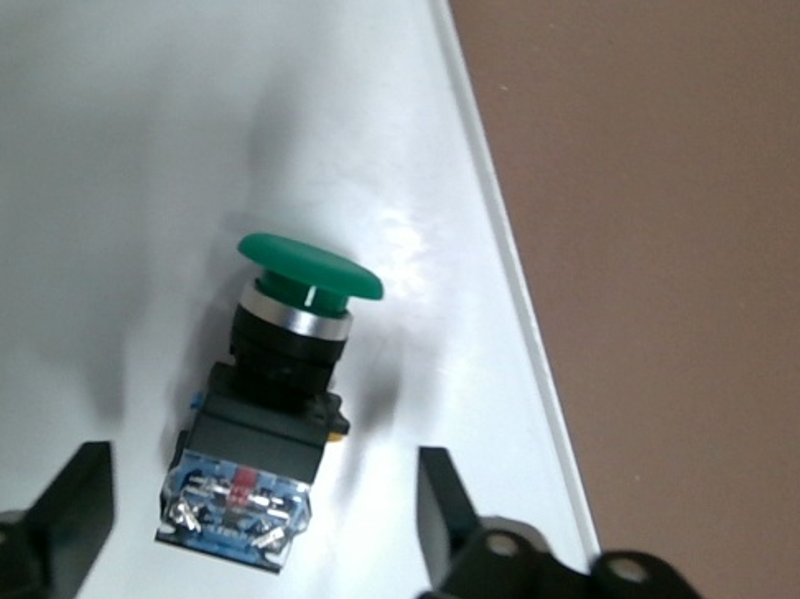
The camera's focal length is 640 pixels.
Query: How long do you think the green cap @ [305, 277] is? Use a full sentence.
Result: The actual length of the green cap @ [305, 277] is close to 33 millimetres.
